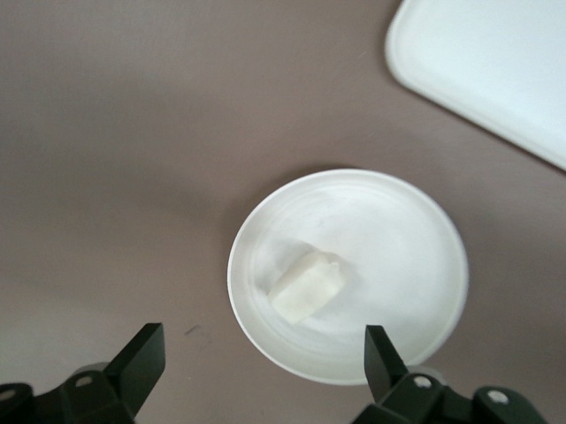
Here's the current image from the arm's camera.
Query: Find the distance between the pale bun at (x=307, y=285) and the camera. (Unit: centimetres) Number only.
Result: 29.1
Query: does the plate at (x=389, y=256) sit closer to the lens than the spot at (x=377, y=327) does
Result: no
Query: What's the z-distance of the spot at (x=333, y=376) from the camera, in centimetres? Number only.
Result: 31.6
